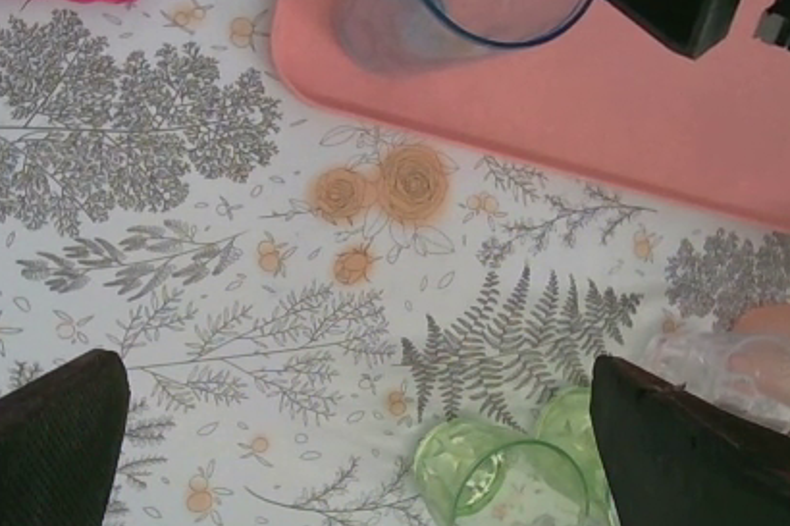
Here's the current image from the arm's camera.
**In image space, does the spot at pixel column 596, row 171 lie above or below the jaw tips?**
The spot at pixel column 596, row 171 appears above the jaw tips in the image.

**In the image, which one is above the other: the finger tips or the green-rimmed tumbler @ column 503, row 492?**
In the image, the finger tips are above the green-rimmed tumbler @ column 503, row 492.

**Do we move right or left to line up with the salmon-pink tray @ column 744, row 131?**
Going by the photo, right.

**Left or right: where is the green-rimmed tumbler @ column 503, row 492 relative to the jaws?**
I'd say right.

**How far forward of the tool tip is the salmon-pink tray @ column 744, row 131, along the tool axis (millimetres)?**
292mm more.

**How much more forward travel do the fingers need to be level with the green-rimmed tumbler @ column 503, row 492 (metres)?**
I'd say 0.090m.

